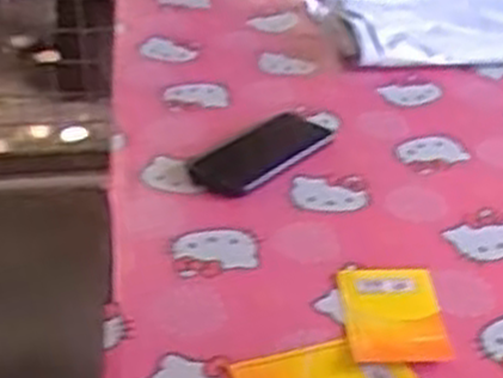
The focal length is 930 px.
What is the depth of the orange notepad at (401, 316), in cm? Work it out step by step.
Edges: (342, 316), (443, 316)
Real size: about 8.4 cm
Apparent size = 443 - 342 = 101 px
Depth = focal length * real size / apparent size = 930 * 8.4 / 101 = 77.3 cm
